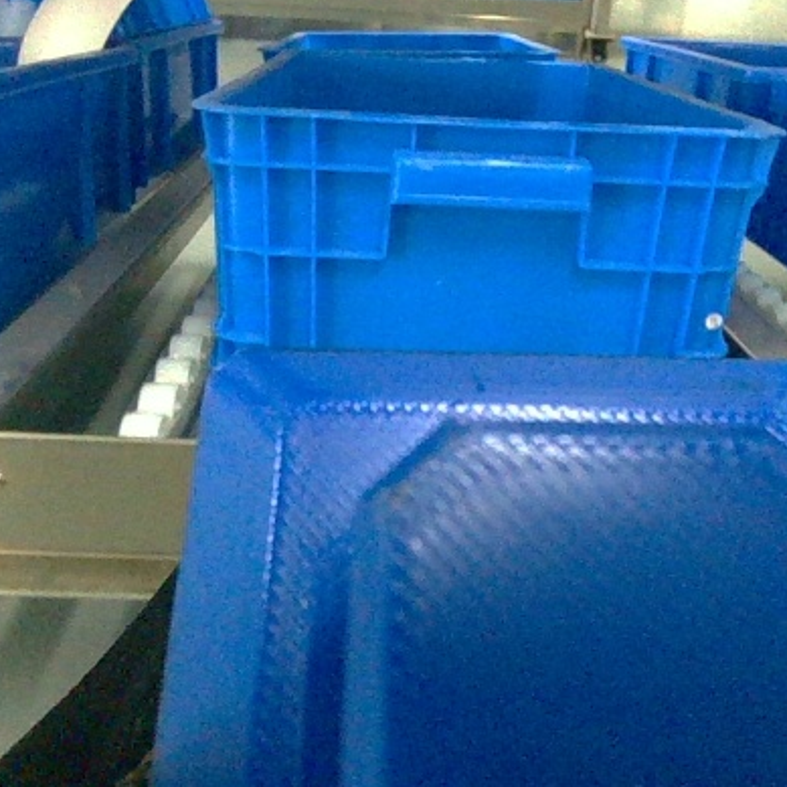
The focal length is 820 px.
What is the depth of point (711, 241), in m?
0.451
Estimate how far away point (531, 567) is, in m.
0.069
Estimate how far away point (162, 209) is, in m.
0.783
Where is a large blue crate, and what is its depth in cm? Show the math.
Pixel: (415, 201)
Edges: (217, 198), (749, 208)
Apparent size = √((749 − 217)² + (208 − 198)²) = 532 px
Actual size ≈ 29.0 cm
Distance from the camera = focal length × actual size ÷ apparent size = 820 × 29.0 ÷ 532 = 44.7 cm
